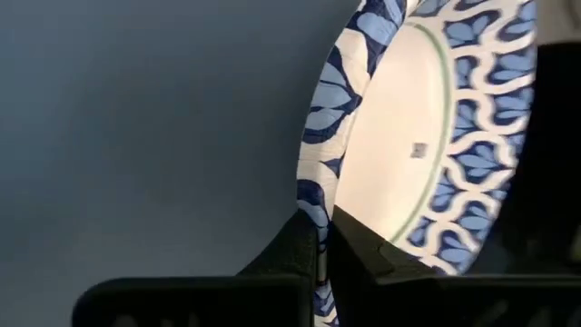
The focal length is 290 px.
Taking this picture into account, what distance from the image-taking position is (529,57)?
6.48 inches

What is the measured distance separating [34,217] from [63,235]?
1.0cm

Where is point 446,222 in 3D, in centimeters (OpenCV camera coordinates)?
(10.0, 3.6, 19.0)

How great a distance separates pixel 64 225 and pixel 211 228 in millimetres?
54

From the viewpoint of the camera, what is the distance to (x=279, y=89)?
5.36 inches

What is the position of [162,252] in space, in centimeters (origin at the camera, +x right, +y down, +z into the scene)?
(-5.5, 3.6, 12.3)

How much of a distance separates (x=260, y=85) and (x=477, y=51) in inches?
4.97

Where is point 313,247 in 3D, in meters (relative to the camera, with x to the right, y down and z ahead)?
(0.005, 0.020, 0.072)

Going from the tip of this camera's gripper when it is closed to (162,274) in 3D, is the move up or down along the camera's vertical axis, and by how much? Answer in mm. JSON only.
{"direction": "down", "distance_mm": 28}

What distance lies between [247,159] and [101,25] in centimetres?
7.2

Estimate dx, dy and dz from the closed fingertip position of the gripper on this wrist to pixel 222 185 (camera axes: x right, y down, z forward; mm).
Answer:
(-41, -11, 22)

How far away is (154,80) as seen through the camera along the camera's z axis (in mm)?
105

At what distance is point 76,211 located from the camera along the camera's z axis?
0.101 metres

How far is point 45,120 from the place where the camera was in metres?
0.091

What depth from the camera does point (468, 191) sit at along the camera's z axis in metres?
0.190

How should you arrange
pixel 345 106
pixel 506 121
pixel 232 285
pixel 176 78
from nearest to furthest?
pixel 232 285, pixel 345 106, pixel 176 78, pixel 506 121

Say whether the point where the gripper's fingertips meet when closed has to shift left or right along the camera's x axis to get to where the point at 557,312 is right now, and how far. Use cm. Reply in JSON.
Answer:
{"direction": "right", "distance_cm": 2.3}

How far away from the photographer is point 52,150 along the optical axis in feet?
0.307

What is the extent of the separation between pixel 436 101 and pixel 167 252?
0.170m

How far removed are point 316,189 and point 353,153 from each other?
0.074m

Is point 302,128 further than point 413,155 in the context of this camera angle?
No

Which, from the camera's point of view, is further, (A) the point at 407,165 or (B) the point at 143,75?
(A) the point at 407,165

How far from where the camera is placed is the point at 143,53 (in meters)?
0.101

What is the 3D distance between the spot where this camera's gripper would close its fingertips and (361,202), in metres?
0.064

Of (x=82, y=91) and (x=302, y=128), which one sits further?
(x=302, y=128)

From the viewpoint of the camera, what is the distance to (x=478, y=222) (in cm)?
18.7

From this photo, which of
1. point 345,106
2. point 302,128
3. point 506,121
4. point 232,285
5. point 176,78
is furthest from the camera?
point 506,121
